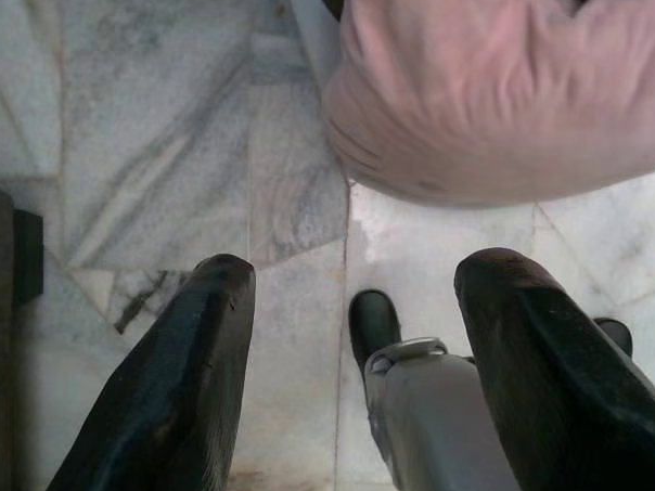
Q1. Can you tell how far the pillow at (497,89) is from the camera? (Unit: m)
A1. Around 0.324 meters.

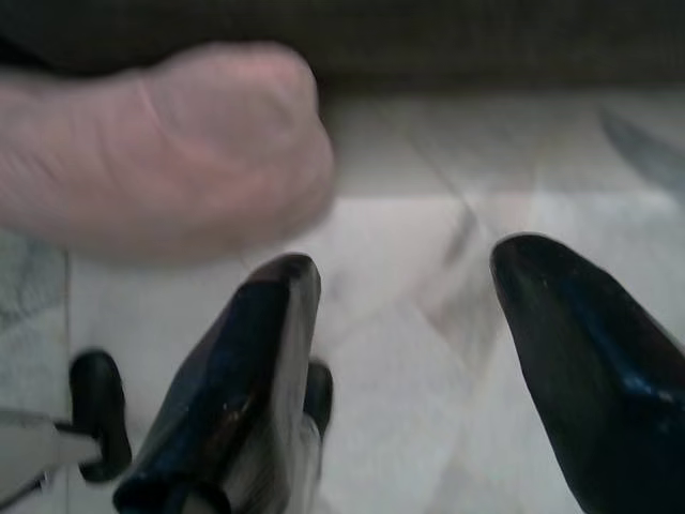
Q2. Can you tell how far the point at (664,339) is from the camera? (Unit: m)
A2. Around 0.061 meters.

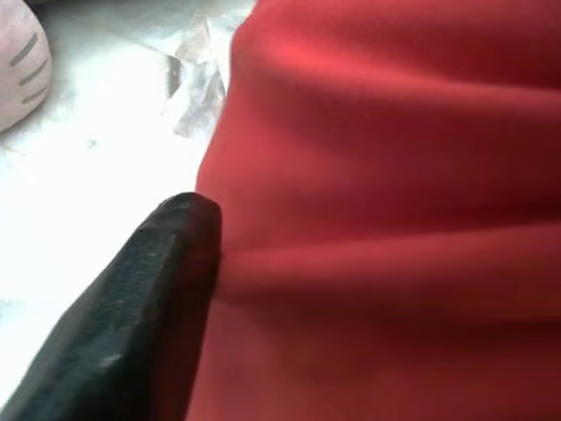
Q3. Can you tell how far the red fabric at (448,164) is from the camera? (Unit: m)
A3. Around 0.070 meters.

